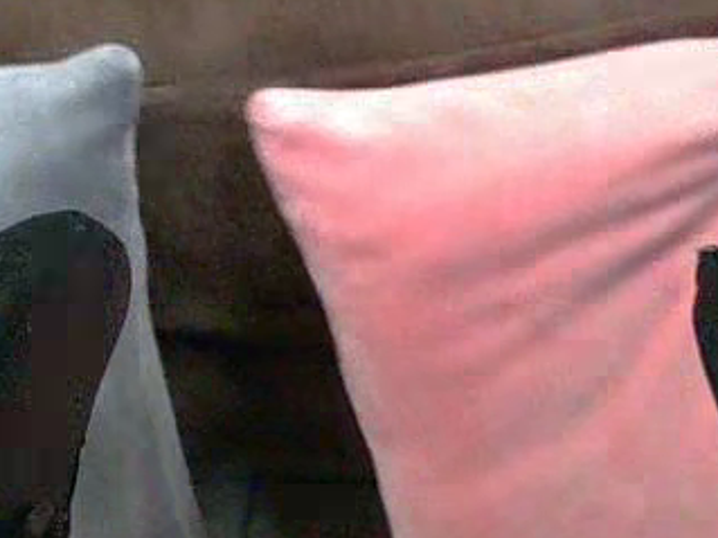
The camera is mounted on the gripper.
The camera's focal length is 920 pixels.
Could you check which is nearer to the camera, pixel column 653, row 239 or pixel column 185, row 106?
A) pixel column 653, row 239
B) pixel column 185, row 106
A) pixel column 653, row 239
Tell me how far into the scene the pink pillow located at column 570, row 379 sits, measured from the camera.
A) 28.5 cm
B) 53.9 cm
A) 28.5 cm
whats closer to the camera pixel column 689, row 30 or pixel column 433, row 203
A) pixel column 433, row 203
B) pixel column 689, row 30
A) pixel column 433, row 203
How far back from the lens is pixel column 334, row 248?
A) 27.9 cm
B) 19.2 cm
A) 27.9 cm
